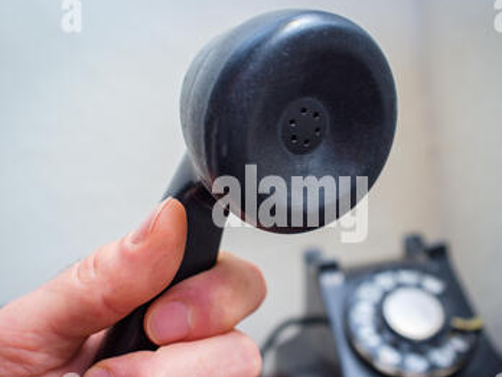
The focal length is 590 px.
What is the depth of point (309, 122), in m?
0.220
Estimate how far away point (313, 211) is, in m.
0.220
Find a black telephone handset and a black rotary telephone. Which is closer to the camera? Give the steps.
Black telephone handset: at (276, 132), depth ≈ 21.2 cm
Black rotary telephone: at (400, 348), depth ≈ 37.5 cm
Comparison: 21.2 < 37.5
Closer: black telephone handset
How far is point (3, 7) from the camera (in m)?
0.352
